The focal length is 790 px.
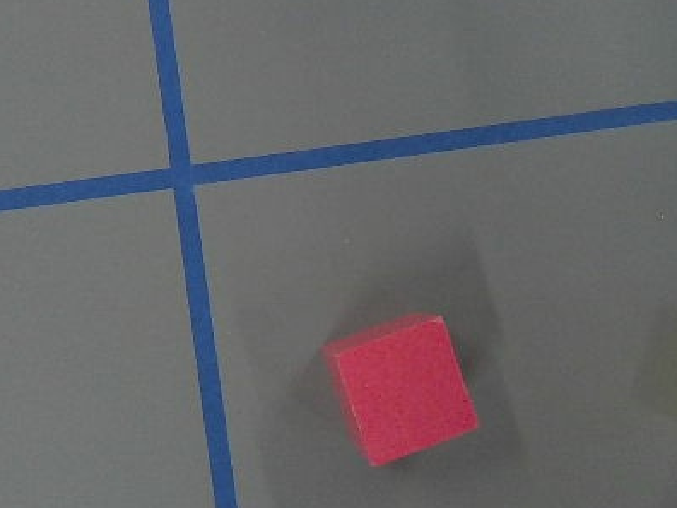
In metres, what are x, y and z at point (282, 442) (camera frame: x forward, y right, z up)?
(0.384, -0.027, -0.089)

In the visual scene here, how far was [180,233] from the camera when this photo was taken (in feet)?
1.246

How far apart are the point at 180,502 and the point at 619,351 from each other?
0.744 feet

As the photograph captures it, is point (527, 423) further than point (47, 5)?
Yes

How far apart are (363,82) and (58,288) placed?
0.588ft

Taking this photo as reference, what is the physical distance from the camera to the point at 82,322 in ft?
1.219

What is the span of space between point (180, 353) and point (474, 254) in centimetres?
15.2

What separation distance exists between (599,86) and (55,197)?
0.915ft

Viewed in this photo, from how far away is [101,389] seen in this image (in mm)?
372

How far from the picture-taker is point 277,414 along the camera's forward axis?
0.384m

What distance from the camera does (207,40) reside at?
384 mm

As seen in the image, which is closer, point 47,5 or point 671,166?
point 47,5

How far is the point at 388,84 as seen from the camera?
397 mm

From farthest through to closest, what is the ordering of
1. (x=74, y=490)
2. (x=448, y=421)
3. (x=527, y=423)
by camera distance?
(x=527, y=423) → (x=74, y=490) → (x=448, y=421)

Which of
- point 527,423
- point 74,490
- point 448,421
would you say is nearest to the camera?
point 448,421

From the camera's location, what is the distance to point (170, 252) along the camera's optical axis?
379 mm

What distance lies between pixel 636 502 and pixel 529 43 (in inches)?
9.22

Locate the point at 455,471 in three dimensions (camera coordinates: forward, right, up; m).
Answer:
(0.396, 0.056, -0.104)

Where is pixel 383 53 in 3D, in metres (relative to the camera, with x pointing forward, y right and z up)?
(0.397, 0.023, 0.101)

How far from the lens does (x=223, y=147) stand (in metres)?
0.384

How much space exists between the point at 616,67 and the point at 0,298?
328 millimetres

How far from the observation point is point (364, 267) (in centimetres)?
39.2
